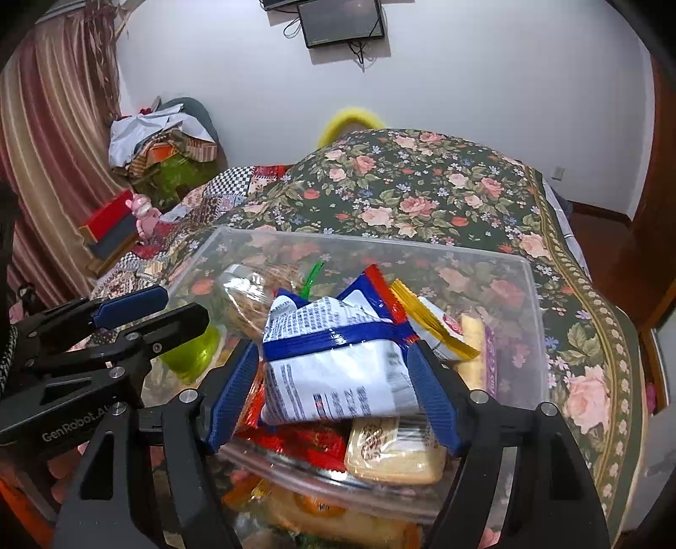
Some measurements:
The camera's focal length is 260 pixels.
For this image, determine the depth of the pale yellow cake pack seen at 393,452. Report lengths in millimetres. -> 112 millimetres
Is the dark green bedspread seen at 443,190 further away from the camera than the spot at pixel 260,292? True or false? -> true
